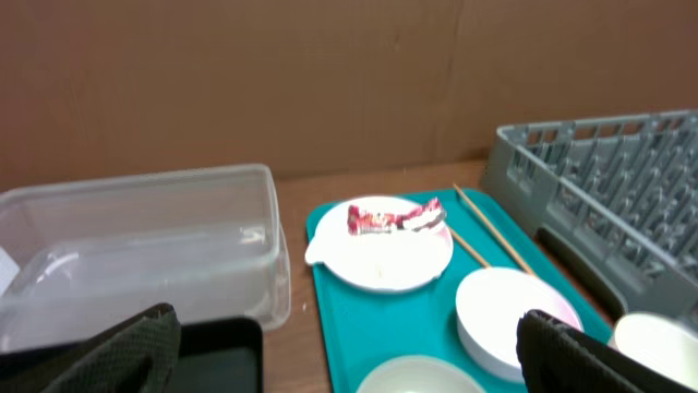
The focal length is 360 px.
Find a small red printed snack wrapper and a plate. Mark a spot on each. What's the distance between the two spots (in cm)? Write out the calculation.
Small red printed snack wrapper: pixel (364, 222), depth ≈ 48.7 cm
Plate: pixel (386, 262), depth ≈ 46.6 cm
Difference in the image plane ≈ 5.9 cm
Depth difference = 48.7 - 46.6 = 2.1 cm
Total distance = √(difference in the image plane² + depth difference²) = √(5.9² + 2.1²) = 6.3 cm
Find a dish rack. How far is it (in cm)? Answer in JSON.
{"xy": [590, 179], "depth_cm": 62.7}
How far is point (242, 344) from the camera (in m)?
0.366
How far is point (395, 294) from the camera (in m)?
0.431
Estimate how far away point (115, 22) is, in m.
0.459
